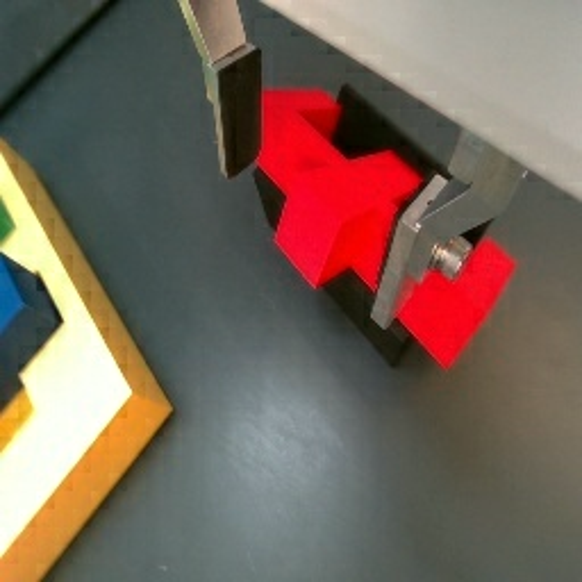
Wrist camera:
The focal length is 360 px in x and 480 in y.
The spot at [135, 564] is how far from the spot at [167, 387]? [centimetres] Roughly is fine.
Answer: 8 centimetres
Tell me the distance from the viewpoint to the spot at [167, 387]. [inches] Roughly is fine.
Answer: 10 inches
